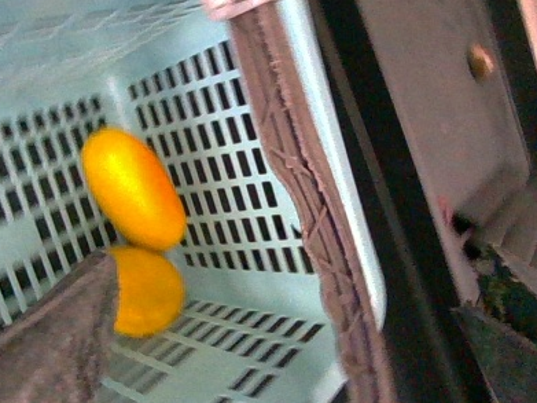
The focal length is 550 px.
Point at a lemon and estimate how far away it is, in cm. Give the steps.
Pixel: (146, 292)
Edge pixels: (147, 251), (151, 334)
Apparent span = √((151 - 147)² + (334 - 251)²) = 83 px
True span ≈ 6.5 cm
Distance from the camera = focal length × true span / apparent span = 550 × 6.5 / 83 = 43.1 cm
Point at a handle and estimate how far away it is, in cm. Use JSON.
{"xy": [283, 125], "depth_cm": 19.0}
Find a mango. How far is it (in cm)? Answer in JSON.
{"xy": [135, 184], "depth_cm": 42.2}
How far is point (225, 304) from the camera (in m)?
0.451
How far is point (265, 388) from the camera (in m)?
0.332
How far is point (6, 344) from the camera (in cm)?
7.0
